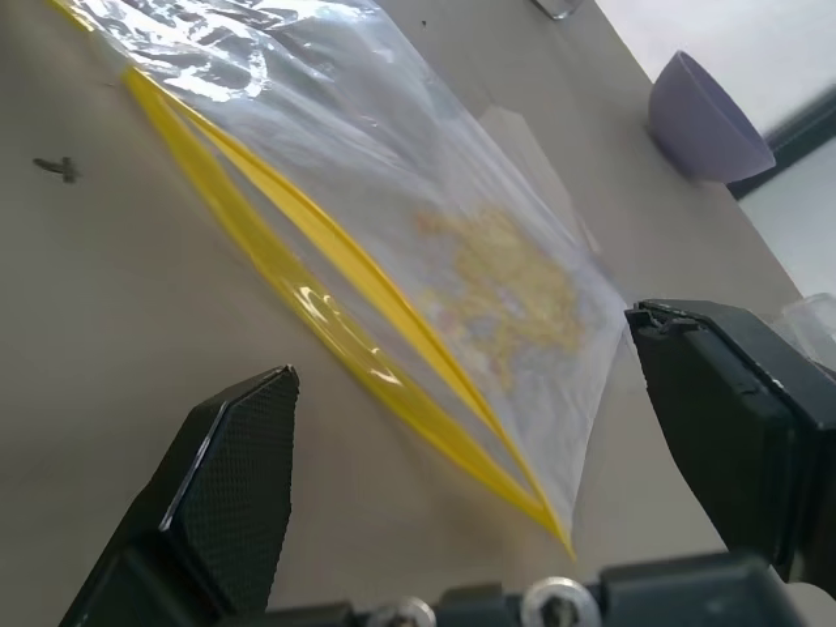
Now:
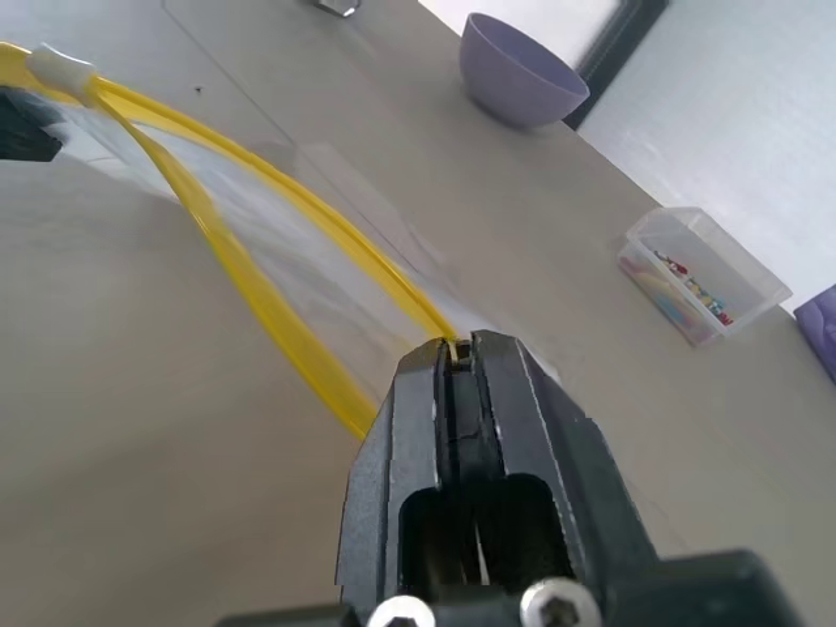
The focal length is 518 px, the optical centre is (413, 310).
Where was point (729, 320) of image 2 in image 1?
out of view
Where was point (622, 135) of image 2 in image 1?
[779, 227]
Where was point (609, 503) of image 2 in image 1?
on the gripper
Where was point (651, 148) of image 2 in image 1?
[807, 249]
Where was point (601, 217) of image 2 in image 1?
[750, 288]
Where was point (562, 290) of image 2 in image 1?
hidden
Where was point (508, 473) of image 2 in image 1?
on the gripper
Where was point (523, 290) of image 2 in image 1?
hidden
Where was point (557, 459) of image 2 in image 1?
on the gripper
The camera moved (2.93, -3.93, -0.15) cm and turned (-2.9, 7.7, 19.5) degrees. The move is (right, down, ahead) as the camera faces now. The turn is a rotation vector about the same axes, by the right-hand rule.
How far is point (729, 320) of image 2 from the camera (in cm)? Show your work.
Same point in image 1: out of view, so can't triangulate
Estimated depth ≈ 41.0 cm
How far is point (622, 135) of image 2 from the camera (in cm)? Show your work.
Same point in image 1: (779, 227)
Lens distortion: small
Corrected for the turn = (779, 227) rotated by (2.9, -7.7, -19.5) degrees = (640, 108)
Parallax in y = 108 - 135 = -27 px
Pixels from centre = 108 - 310 = -202 px
Depth = (focal length * move down - pixels from centre * move ahead) / parallax = (518 * (-3.93) - (-202) * (-0.15)) / (-27) = (-2035.74 - 30.3) / (-27) = -2066.04 / (-27) = 76.5 cm
